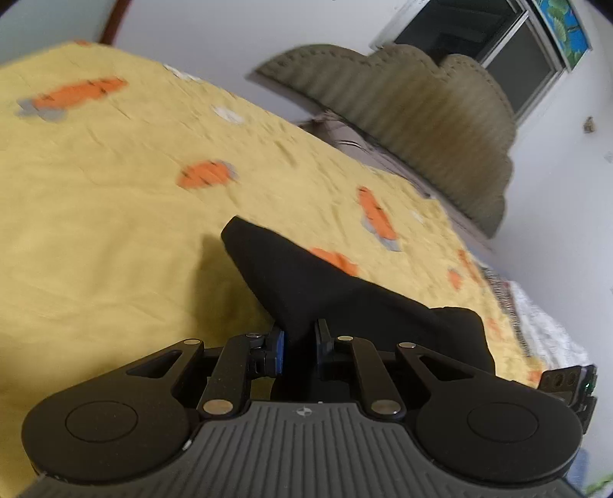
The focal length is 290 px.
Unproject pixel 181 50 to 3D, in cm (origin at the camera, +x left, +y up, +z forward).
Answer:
(53.7, 91.4, 93.6)

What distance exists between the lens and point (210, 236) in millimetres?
257

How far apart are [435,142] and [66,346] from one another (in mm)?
1681

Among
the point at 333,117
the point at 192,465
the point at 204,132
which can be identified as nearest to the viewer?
the point at 192,465

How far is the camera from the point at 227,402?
62 mm

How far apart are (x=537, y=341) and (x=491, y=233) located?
1.488 m

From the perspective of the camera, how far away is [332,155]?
25.94 inches

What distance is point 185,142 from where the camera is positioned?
334 mm

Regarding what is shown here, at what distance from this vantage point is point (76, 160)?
0.202 meters

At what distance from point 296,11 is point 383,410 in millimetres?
1363

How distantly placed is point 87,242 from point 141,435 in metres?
0.186

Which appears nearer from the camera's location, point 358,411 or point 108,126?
point 358,411

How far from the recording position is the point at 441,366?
0.079 metres

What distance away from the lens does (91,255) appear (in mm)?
168

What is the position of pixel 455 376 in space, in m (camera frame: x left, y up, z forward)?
(-0.047, -0.037, 0.075)

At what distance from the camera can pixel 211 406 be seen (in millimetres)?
61

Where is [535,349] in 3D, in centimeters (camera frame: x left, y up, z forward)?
(-85.2, -34.0, 75.0)

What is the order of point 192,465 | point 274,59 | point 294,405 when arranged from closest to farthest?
1. point 192,465
2. point 294,405
3. point 274,59

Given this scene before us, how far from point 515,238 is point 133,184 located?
249.1 cm

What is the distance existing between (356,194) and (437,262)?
0.243m

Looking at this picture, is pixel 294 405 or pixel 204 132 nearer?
pixel 294 405

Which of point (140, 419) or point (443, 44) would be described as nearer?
point (140, 419)

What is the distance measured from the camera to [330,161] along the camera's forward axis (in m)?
0.629
